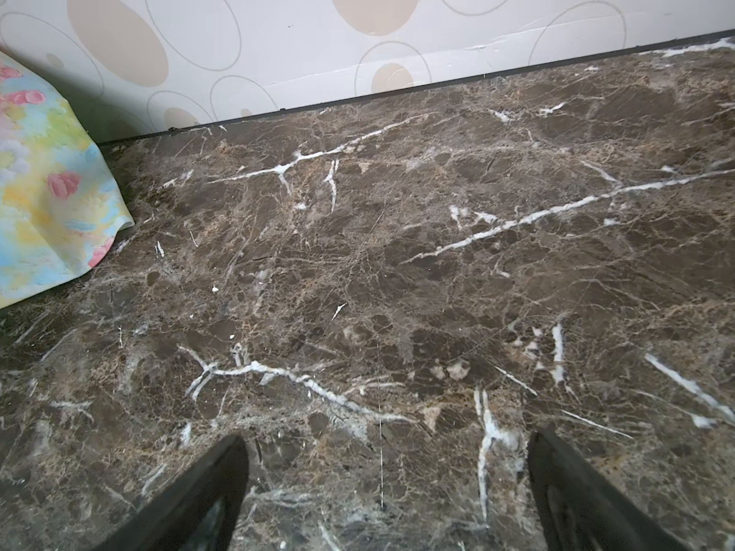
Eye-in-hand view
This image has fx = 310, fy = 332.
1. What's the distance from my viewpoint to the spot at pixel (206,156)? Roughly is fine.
The camera is 17 in from the spot at pixel (206,156).
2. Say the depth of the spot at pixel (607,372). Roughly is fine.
The spot at pixel (607,372) sits about 8 in away.
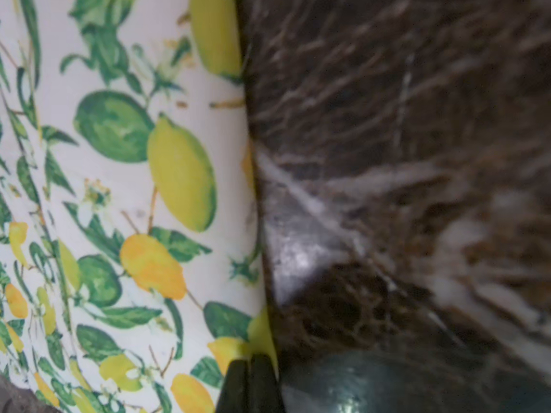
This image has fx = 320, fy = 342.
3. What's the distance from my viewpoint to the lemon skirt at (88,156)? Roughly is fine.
The camera is 3 in from the lemon skirt at (88,156).
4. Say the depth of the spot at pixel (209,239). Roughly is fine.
The spot at pixel (209,239) sits about 3 in away.
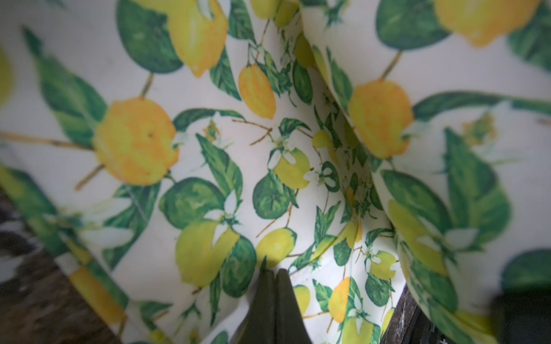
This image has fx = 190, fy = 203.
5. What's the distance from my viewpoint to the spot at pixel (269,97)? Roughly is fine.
The camera is 3 in from the spot at pixel (269,97).
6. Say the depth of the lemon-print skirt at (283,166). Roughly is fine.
The lemon-print skirt at (283,166) sits about 4 in away.
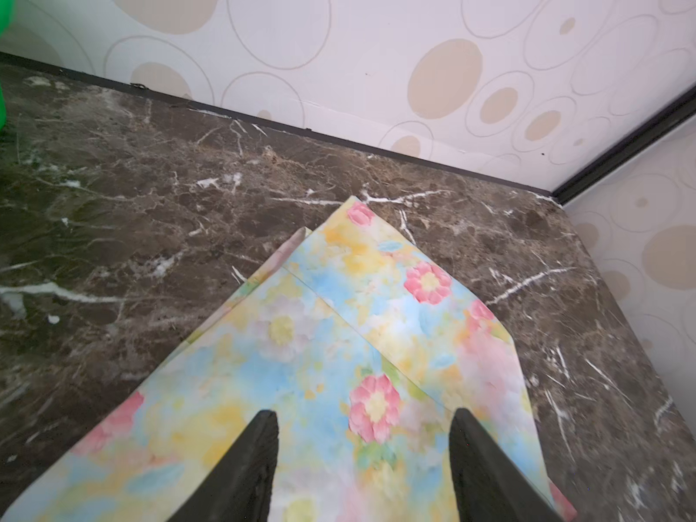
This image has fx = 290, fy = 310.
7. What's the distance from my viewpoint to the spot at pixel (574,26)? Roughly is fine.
The camera is 14 in from the spot at pixel (574,26).
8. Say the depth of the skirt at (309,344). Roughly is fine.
The skirt at (309,344) sits about 10 in away.
